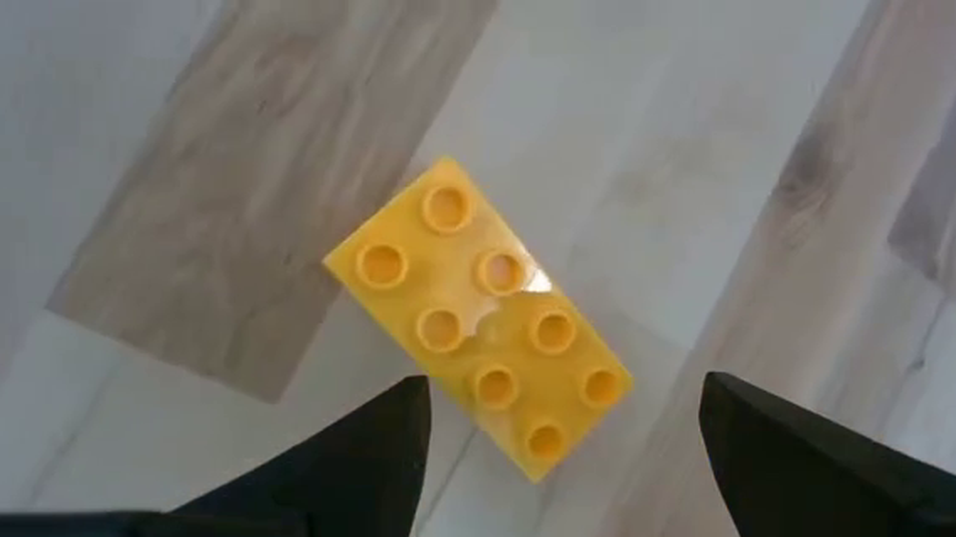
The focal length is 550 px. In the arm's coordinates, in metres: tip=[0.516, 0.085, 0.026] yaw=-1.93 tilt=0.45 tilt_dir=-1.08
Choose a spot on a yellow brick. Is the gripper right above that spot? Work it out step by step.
Yellow brick: pixel (478, 342)
Where the gripper would land: (562, 394)
Error right in the image ≈ -0.018 m
Error up in the image ≈ 0.011 m
Image right, in the arm's axes = (cos(yaw), sin(yaw)) = (cos(-1.93), sin(-1.93)) = (-0.352, -0.936)
Image up, in the arm's axes = (-sin(yaw), cos(yaw)) = (0.936, -0.352)
Move = error right × image right + error up × image up = -0.018 × (-0.352, -0.936) + 0.011 × (0.936, -0.352) = (0.017, 0.013) m
New position = tip + move = (0.516, 0.085) + (0.017, 0.013) = (0.533, 0.098) m
Distance to move = √(0.017² + 0.013²) = 0.021 m
Lined up (within 0.02 m)? 0.021 ≥ 0.02, so no
